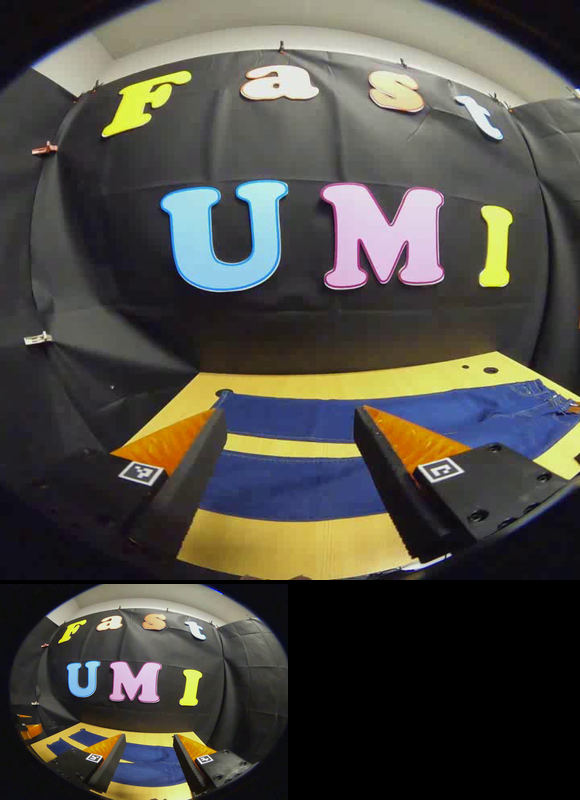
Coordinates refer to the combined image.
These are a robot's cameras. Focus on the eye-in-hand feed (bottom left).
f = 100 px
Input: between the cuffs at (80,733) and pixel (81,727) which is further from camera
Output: pixel (81,727)
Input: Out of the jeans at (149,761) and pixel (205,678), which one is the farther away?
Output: My answer is pixel (205,678).
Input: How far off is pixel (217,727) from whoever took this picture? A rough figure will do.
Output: Looks like 0.68 m.
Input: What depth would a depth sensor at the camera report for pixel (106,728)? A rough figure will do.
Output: Approximately 0.71 m.
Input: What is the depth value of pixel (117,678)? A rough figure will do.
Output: Depth: 0.63 m.
